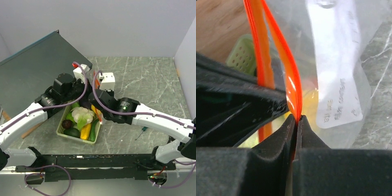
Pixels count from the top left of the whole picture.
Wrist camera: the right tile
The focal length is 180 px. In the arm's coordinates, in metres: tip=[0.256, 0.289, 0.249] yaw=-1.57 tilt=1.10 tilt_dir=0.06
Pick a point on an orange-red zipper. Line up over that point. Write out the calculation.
Orange-red zipper: at (292, 84)
Spot straight below the gripper: (297, 118)
Gap right in the picture: about 0.000 m
Gap up in the picture: about 0.021 m
Picture right, in the arm's axes = (cos(yaw), sin(yaw)) = (cos(-1.57), sin(-1.57)) = (0.001, -1.000)
Picture up, in the arm's axes = (-sin(yaw), cos(yaw)) = (1.000, 0.001)
Move = gap right * picture right + gap up * picture up = 0.000 * (0.001, -1.000) + 0.021 * (1.000, 0.001) = (0.021, 0.000) m
New position = tip + move = (0.256, 0.289) + (0.021, 0.000) = (0.277, 0.289) m
Length of the move = sqrt(0.021^2 + 0.000^2) = 0.021 m
Lined up before moving (within 0.02 m)? 0.021 >= 0.02, so no
